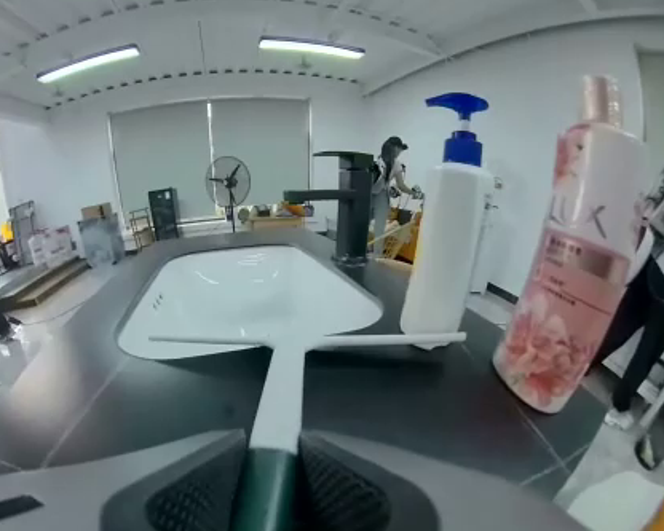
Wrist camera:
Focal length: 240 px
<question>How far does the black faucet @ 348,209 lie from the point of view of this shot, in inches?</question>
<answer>Around 16.5 in</answer>
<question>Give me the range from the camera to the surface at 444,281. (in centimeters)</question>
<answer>Around 20.8 cm</answer>
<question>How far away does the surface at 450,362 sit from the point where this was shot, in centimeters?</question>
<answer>Around 19.9 cm</answer>
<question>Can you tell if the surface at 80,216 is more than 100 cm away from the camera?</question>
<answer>Yes</answer>
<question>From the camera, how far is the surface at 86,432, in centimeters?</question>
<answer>Around 7.9 cm</answer>
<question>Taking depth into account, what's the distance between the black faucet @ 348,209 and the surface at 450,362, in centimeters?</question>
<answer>Around 29.4 cm</answer>
